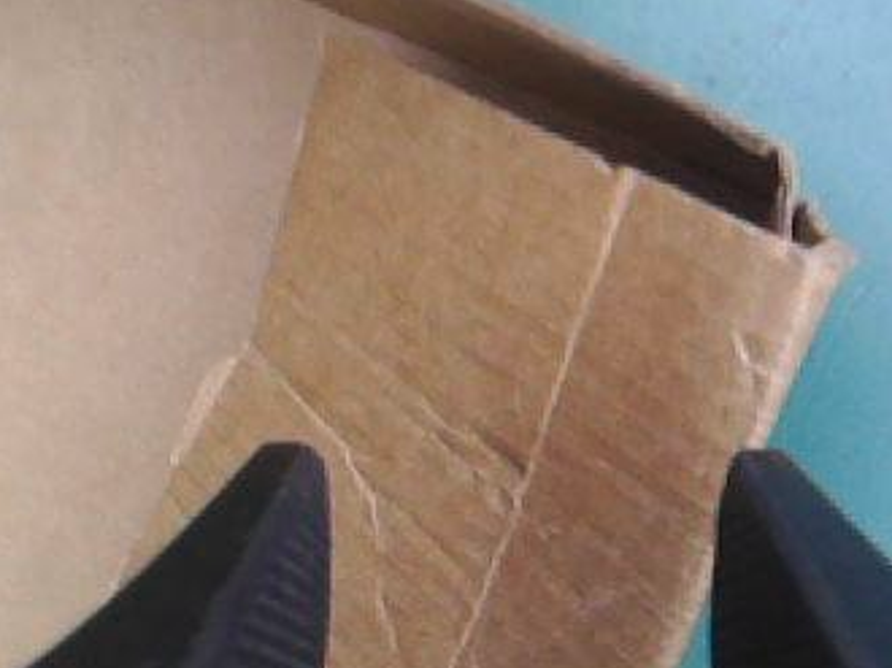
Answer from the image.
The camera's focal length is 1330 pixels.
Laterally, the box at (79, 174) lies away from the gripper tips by 9.5 cm left.
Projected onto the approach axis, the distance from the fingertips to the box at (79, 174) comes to 17.2 cm.
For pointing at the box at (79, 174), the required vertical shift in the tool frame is down.
